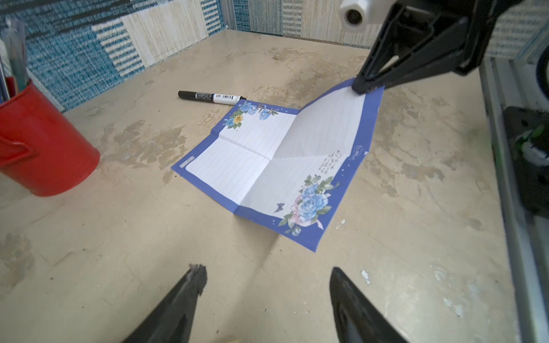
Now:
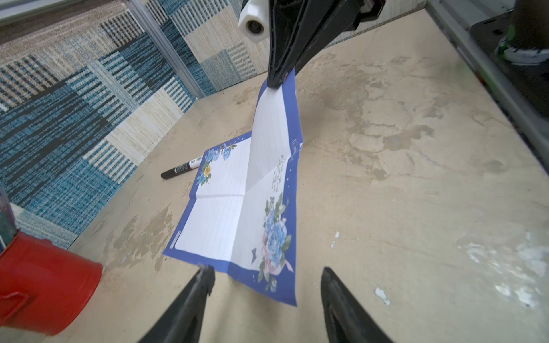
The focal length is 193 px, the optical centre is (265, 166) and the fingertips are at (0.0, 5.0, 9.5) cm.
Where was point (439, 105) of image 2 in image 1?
[456, 159]
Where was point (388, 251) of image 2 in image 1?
[379, 249]
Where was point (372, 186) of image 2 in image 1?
[382, 197]
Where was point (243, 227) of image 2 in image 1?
[268, 185]
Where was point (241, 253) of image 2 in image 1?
[263, 203]
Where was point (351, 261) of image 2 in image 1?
[349, 245]
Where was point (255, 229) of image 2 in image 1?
[287, 191]
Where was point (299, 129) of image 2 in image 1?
[370, 140]
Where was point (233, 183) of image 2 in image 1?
[263, 144]
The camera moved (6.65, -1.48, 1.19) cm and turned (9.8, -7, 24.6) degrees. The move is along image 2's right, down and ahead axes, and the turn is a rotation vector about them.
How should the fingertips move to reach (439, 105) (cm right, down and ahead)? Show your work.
Match in image 1: (456, 159)
Lens distortion: small
Without the rotation = (456, 159) rotated by (-9.8, 7, -24.6) degrees = (485, 99)
Parallax in x = 485 - 439 = 46 px
Pixels from centre = 485 - 265 = 220 px
Depth = (focal length × move right - pixels from centre × move ahead) / parallax = (193 × 6.65 - 220 × 1.19) / 46 = (1283.45 - 261.8) / 46 = 1021.65 / 46 = 22.2 cm
Right of the camera ≈ 20.1 cm
Down from the camera ≈ -6.5 cm
From the fingertips = (right, down, depth) - fingertips = (20.1, -6.5, 22.2) - (0.0, 5.0, 9.5) = (20.1, -11.5, 12.7) cm
Between the fingers? no
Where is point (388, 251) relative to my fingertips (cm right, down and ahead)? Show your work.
Match in image 1: (379, 249)
Lens distortion: small
Without the rotation = (379, 249) rotated by (-9.8, 7, -24.6) degrees = (461, 228)
Parallax in x = 461 - 388 = 73 px
Pixels from centre = 461 - 265 = 196 px
Depth = (focal length × move right - pixels from centre × move ahead) / parallax = (193 × 6.65 - 196 × 1.19) / 73 = (1283.45 - 233.24) / 73 = 1050.21 / 73 = 14.4 cm
Right of the camera ≈ 9.2 cm
Down from the camera ≈ 6.0 cm
From the fingertips = (right, down, depth) - fingertips = (9.2, 6.0, 14.4) - (0.0, 5.0, 9.5) = (9.2, 1.0, 4.9) cm
Between the fingers? no
